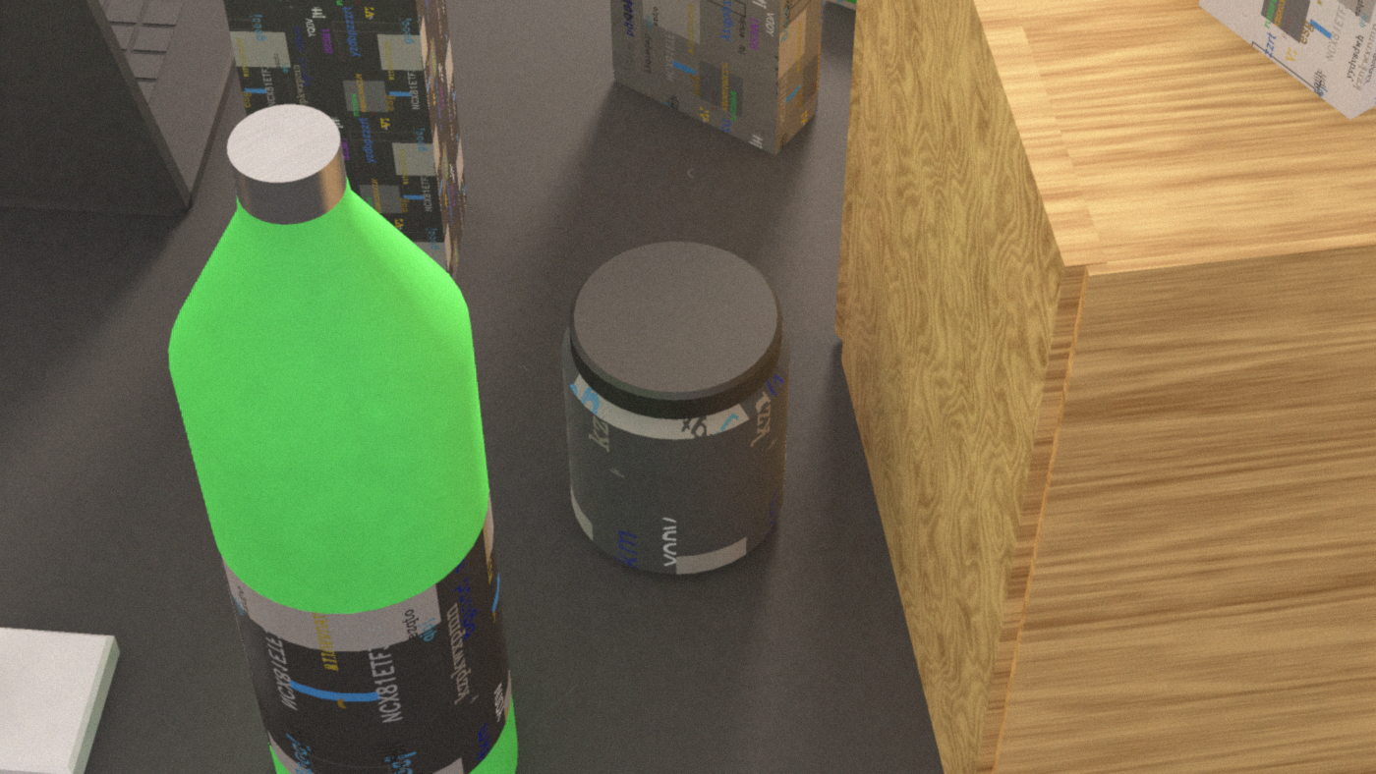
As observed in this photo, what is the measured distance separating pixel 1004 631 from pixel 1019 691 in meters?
0.031

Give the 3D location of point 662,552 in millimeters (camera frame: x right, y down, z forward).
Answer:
(-10, 64, 891)

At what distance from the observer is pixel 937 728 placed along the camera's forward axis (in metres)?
0.854

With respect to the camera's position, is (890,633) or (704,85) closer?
(890,633)

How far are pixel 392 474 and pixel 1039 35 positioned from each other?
0.223 metres

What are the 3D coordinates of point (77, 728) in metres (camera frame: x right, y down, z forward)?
(-0.223, 0.125, 0.846)

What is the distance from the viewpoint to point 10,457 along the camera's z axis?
948 mm

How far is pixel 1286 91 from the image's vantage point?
2.109ft

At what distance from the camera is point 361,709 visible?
0.750 metres

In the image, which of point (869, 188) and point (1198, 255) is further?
point (869, 188)

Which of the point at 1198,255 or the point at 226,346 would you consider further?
the point at 226,346

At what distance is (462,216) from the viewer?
1029 mm

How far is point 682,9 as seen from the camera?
103.2cm

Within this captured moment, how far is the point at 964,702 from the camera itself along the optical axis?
79.7 cm

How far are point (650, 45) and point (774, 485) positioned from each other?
0.260m

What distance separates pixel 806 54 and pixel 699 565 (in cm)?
26.4

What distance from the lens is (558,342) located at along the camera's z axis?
0.988 metres
